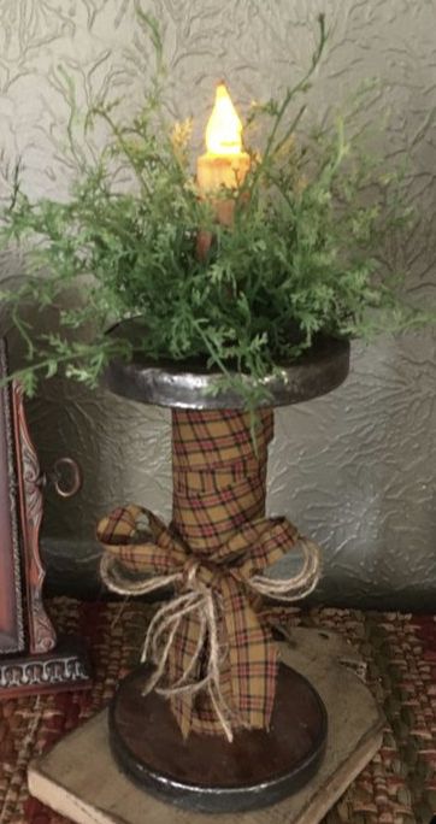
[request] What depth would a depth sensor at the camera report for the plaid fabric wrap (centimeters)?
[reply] around 65.7 centimeters
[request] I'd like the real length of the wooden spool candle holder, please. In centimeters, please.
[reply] around 19.8 centimeters
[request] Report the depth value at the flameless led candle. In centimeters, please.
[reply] around 59.7 centimeters
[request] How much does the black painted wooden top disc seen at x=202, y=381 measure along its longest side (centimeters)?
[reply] around 10.0 centimeters
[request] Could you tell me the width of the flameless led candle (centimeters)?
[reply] around 2.0 centimeters
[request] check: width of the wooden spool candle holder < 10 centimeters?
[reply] yes
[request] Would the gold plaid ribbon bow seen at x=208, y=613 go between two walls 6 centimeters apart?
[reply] no
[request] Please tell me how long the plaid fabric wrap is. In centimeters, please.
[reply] around 14.6 centimeters
